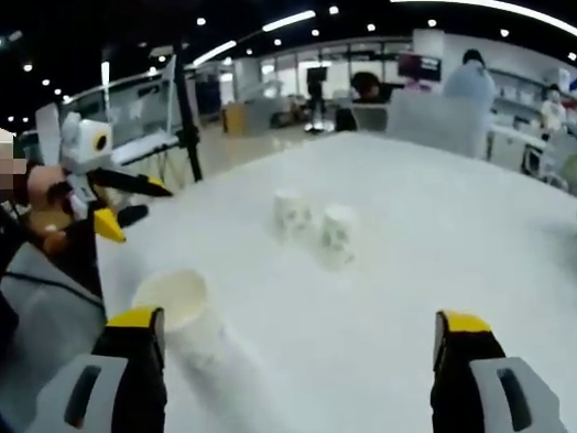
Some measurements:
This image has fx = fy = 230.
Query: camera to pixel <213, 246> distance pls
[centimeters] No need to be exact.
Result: 40
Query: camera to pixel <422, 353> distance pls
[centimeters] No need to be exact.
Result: 19
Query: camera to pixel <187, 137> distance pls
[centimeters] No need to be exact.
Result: 72
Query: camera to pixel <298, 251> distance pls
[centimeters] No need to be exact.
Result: 37
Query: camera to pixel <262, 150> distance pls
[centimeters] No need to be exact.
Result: 400
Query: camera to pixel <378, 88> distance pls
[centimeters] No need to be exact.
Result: 176
